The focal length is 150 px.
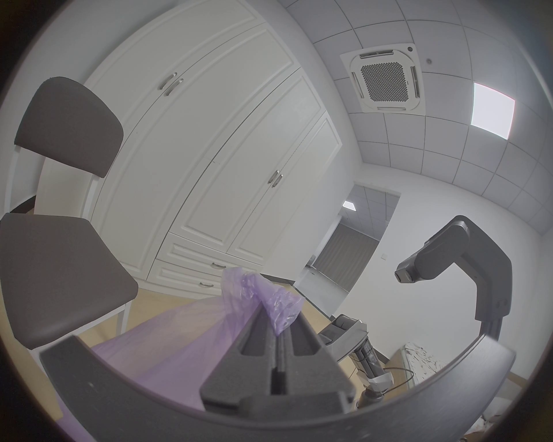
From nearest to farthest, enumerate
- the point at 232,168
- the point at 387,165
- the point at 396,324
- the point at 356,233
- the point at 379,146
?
the point at 232,168, the point at 396,324, the point at 379,146, the point at 387,165, the point at 356,233

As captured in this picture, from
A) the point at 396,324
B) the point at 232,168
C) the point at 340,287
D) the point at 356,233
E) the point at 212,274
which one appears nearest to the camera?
the point at 232,168

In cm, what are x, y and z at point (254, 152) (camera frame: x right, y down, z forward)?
(-12.5, -40.5, 82.6)

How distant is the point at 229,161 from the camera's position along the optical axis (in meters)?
0.761

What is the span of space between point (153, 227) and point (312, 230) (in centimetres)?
223.4

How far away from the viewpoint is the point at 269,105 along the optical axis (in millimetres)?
746

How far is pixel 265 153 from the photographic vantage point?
86.9cm

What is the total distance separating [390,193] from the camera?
2.260m

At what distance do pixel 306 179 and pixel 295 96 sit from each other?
0.621 m

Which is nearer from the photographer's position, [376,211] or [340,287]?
[376,211]

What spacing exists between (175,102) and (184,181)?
0.386 meters

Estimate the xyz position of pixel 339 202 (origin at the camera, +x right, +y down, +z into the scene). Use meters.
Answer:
(1.215, -0.375, 2.708)

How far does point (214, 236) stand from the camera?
87.5cm

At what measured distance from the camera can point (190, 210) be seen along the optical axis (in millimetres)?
734

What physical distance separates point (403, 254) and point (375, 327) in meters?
1.149

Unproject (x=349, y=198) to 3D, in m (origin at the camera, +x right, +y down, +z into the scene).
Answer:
(2.375, -0.759, 4.523)

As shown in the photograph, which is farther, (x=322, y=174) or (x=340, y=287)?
(x=340, y=287)

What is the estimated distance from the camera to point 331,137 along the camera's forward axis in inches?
45.21

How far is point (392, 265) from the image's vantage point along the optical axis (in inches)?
71.08

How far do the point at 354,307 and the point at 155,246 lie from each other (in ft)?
8.223

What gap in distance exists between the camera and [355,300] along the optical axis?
6.374ft

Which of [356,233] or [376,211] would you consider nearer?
[376,211]

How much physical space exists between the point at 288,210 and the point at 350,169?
2088 mm
